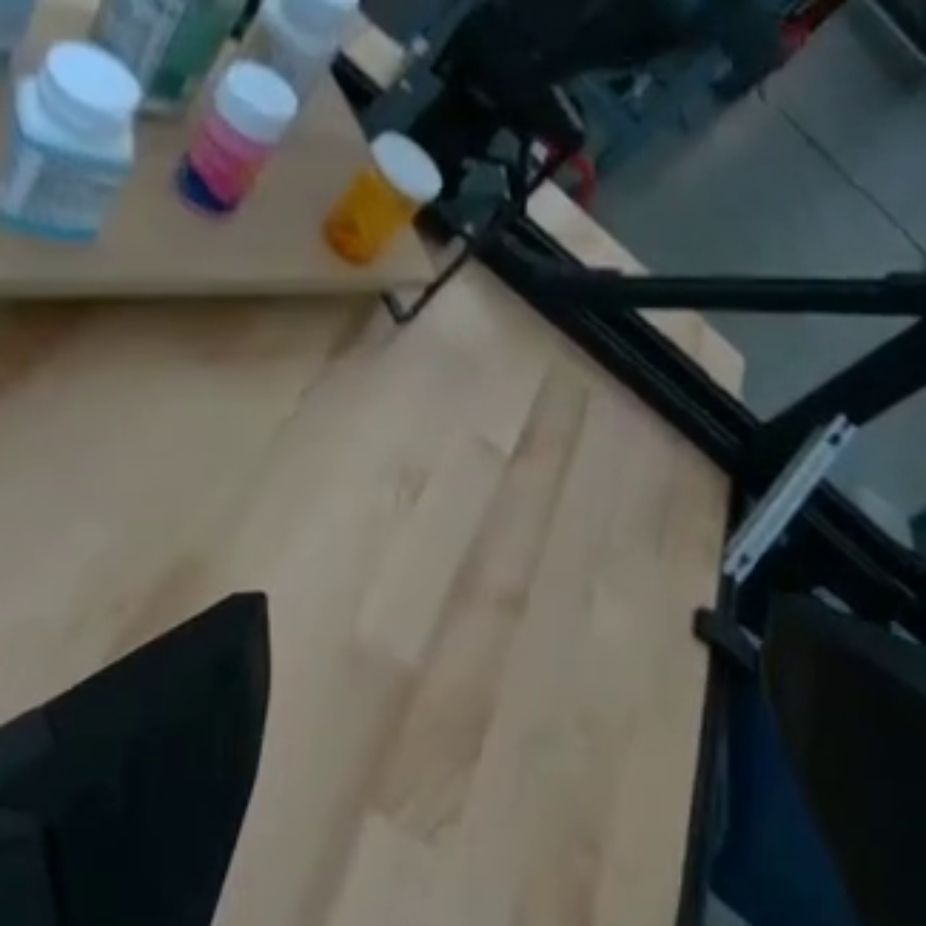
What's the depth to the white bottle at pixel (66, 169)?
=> Around 40.8 cm.
